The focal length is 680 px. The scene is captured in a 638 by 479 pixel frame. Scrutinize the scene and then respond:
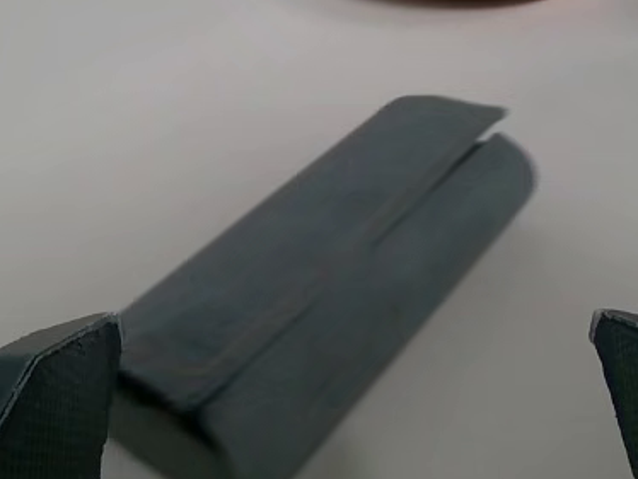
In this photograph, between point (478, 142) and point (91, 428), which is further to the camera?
point (478, 142)

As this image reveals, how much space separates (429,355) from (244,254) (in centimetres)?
6.2

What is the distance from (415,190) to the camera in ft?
0.645

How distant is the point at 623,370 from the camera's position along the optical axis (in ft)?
0.303

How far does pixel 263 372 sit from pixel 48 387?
0.078 meters

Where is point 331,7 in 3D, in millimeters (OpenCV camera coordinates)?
(7, -130, 386)

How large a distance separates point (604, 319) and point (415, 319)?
0.090 metres

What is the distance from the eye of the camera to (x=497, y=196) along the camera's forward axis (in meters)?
0.216

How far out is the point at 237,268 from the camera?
17.2 cm

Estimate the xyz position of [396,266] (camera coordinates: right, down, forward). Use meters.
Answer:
(0.021, 0.008, 0.182)

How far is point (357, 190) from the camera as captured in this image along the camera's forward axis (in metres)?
0.198

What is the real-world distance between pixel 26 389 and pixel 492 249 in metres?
0.187

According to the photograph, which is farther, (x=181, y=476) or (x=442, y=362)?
(x=442, y=362)

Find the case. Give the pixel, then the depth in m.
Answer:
[323,290], 0.166 m

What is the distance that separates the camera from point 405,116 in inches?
9.11

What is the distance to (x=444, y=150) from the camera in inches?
8.32

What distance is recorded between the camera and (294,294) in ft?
0.535

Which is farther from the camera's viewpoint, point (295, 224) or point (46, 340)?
point (295, 224)
